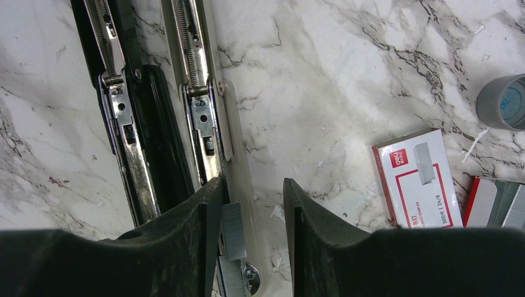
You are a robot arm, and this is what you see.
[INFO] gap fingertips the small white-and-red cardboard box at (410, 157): 0.097 m
